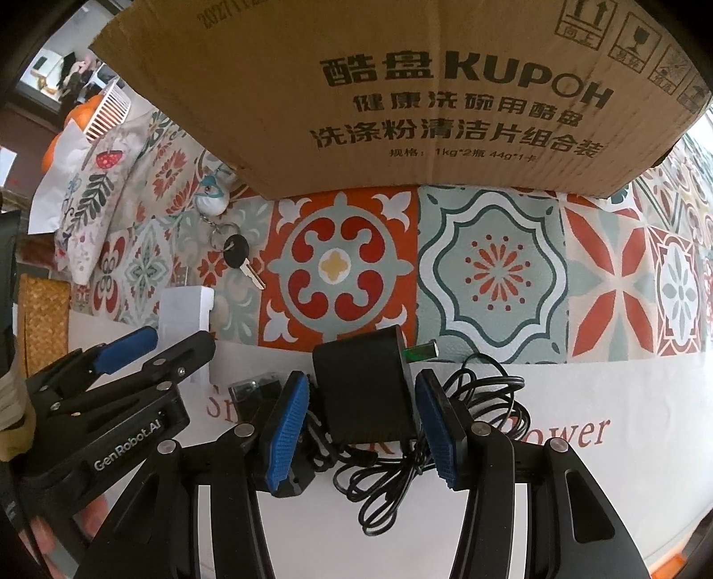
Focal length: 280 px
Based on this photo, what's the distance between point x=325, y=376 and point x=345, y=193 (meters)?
0.107 meters
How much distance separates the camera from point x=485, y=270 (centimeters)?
13.8 centimeters
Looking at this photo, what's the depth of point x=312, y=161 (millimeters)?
119 millimeters
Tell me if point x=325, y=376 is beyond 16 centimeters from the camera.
No
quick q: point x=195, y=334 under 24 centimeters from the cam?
Yes
